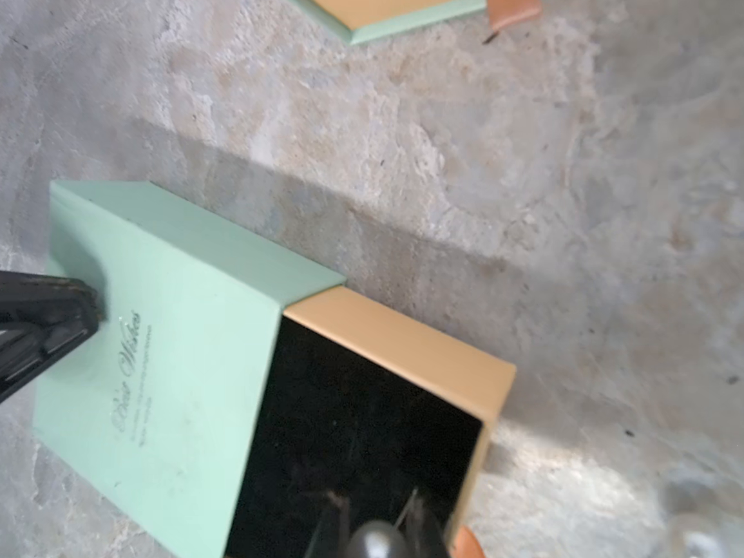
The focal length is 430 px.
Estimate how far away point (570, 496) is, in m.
0.12
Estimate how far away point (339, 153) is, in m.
0.13
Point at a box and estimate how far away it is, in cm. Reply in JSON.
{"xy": [249, 392], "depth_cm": 11.4}
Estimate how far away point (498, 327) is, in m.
0.12
